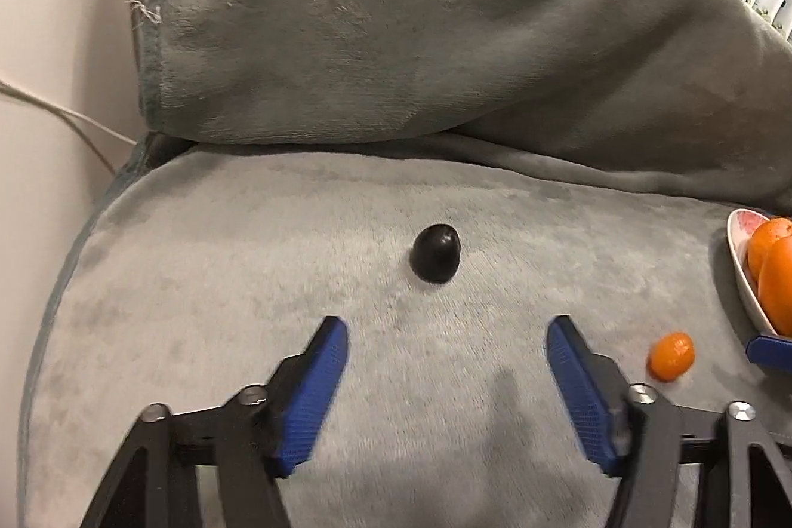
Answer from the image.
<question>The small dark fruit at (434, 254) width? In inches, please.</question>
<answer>0.9 in</answer>
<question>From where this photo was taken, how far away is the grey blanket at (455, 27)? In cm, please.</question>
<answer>18.1 cm</answer>
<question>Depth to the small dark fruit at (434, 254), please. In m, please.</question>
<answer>0.171 m</answer>
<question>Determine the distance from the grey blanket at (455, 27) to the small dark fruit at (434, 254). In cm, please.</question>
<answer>12.3 cm</answer>
